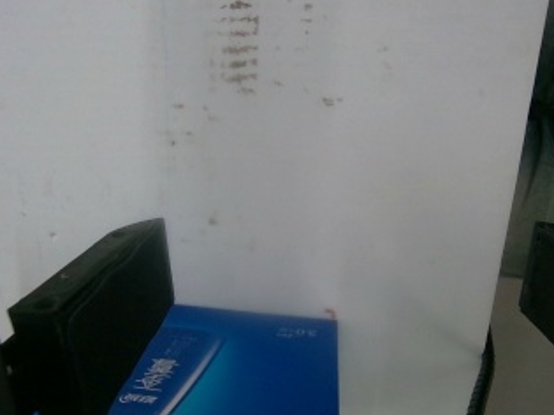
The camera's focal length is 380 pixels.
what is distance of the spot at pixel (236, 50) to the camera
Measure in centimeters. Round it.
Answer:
31 cm
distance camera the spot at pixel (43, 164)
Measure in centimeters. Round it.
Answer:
36 cm
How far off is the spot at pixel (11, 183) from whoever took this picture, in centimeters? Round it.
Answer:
37 cm
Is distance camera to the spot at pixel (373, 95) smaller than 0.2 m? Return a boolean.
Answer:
False
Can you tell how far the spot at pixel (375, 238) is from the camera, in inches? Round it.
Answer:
13 in
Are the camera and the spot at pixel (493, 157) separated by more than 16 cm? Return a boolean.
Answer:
True
